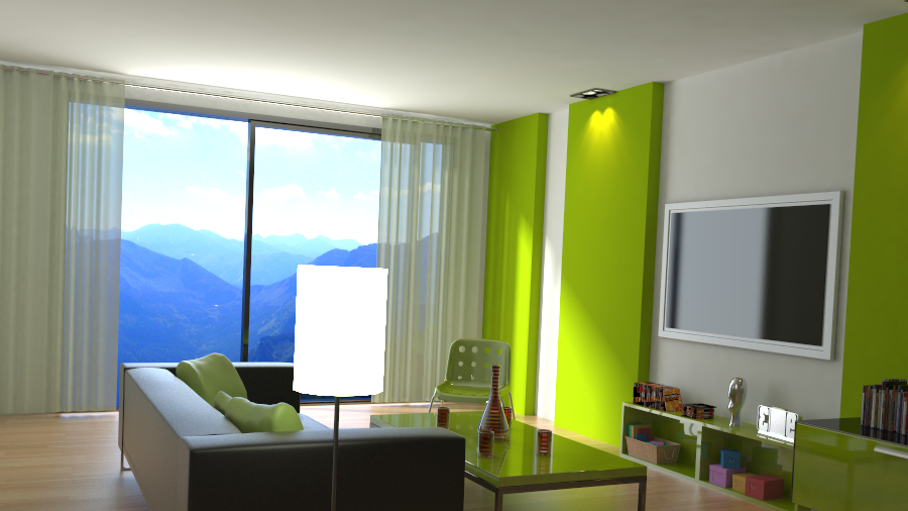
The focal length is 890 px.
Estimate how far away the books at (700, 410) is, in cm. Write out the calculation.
Opposite edges: (682, 411), (714, 411)
Actual size: about 20.4 cm
Apparent size = 714 - 682 = 32 px
Depth = focal length * actual size / apparent size = 890 * 20.4 / 32 = 567.4 cm
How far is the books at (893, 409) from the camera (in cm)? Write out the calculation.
Opposite edges: (895, 379), (886, 429)
Actual size: about 24.6 cm
Apparent size = sqrt((895 - 886)^2 + (429 - 379)^2) = 51 px
Depth = focal length * actual size / apparent size = 890 * 24.6 / 51 = 429.3 cm
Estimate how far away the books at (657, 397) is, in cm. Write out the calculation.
Opposite edges: (633, 391), (681, 401)
Actual size: about 33.6 cm
Apparent size = sqrt((681 - 633)^2 + (401 - 391)^2) = 49 px
Depth = focal length * actual size / apparent size = 890 * 33.6 / 49 = 610.3 cm
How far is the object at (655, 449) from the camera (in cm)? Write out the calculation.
Opposite edges: (626, 447), (679, 454)
Actual size: about 36.0 cm
Apparent size = sqrt((679 - 626)^2 + (454 - 447)^2) = 53 px
Depth = focal length * actual size / apparent size = 890 * 36.0 / 53 = 604.5 cm
